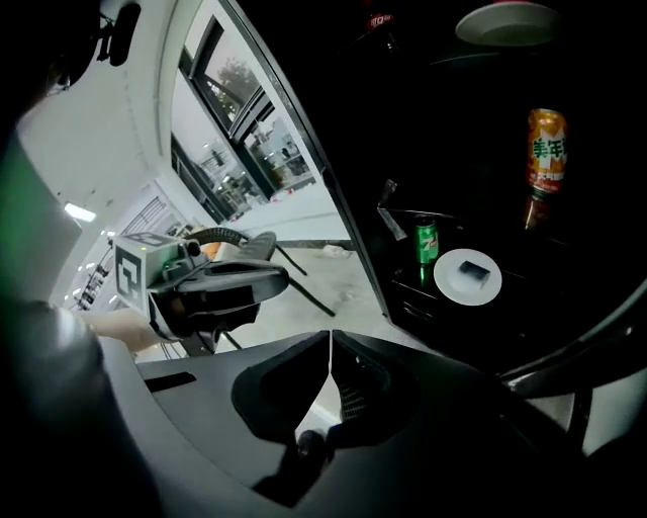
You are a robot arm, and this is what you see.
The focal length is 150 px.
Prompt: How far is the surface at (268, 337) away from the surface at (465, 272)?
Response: Estimated: 34 in.

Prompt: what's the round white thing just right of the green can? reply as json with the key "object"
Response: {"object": "plate"}

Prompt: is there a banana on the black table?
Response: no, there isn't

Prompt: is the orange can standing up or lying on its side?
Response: standing up

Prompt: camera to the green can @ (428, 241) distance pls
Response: Depth: 11 in.

